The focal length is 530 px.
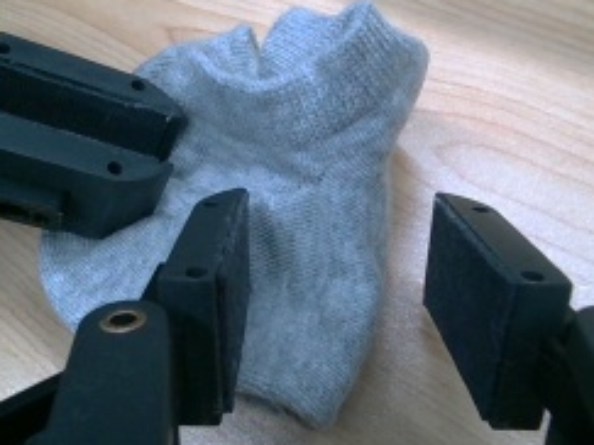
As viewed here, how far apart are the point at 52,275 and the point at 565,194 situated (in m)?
0.111

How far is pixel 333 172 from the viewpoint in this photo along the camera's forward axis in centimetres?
9.5

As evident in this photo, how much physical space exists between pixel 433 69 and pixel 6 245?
12.4cm

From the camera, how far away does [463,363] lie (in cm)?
8.0

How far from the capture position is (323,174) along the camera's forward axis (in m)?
0.096

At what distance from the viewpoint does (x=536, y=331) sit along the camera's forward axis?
0.219 ft

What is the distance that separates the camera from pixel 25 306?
0.130m

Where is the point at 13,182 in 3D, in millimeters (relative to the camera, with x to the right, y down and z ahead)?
(-54, -8, 100)

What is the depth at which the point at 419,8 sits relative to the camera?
0.157 m

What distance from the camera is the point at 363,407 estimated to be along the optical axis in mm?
106

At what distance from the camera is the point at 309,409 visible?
90mm

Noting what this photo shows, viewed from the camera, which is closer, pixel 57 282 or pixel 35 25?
pixel 57 282

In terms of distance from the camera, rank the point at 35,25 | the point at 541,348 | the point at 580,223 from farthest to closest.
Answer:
the point at 35,25
the point at 580,223
the point at 541,348

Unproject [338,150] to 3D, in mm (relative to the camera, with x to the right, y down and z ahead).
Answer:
(7, -13, 95)

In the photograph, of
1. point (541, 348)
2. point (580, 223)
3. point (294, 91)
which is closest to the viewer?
point (541, 348)

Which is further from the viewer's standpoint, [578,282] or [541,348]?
[578,282]

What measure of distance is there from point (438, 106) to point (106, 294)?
0.094 m

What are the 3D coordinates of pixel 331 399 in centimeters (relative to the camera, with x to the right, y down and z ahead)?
(0.6, 3.0, 9.0)

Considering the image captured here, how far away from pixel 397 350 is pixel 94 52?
0.135 meters

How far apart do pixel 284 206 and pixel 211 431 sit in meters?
0.050

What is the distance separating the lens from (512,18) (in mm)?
149

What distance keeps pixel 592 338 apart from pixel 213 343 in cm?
4.5

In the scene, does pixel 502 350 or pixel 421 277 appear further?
pixel 421 277
